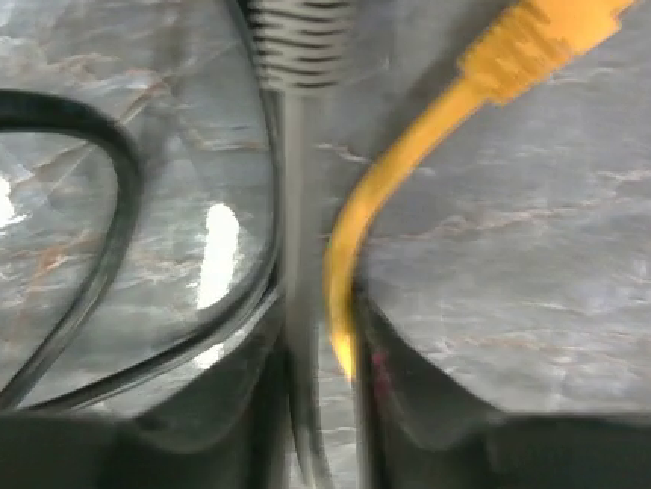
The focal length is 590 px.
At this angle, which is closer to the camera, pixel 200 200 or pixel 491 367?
pixel 200 200

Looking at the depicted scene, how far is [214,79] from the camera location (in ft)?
0.346

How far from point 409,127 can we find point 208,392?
0.062 metres

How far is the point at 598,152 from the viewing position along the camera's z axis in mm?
122

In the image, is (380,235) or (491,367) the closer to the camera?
(380,235)

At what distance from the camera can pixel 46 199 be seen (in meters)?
0.121

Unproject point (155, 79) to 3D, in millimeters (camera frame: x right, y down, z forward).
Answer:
(-30, -29, 105)

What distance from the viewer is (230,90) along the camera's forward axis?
10.7 centimetres

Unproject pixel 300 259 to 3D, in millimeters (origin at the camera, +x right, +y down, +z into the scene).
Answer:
(-5, 3, 129)

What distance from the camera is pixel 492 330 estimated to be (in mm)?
162

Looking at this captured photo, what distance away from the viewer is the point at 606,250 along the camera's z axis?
14.3 centimetres

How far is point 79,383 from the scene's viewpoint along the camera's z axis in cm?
16.7

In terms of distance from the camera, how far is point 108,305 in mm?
146

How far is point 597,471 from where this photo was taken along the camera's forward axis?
32 mm

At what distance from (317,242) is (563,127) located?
56 mm

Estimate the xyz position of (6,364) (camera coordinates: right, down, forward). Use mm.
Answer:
(-85, 32, 159)

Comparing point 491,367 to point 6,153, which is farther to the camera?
point 491,367

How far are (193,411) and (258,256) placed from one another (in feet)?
0.201

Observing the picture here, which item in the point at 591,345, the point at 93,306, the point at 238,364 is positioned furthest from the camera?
the point at 591,345

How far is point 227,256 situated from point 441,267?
0.051 meters

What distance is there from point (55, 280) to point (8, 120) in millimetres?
45

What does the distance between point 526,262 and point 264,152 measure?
71 mm

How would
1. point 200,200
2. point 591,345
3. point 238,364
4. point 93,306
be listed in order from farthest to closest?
point 591,345, point 93,306, point 200,200, point 238,364
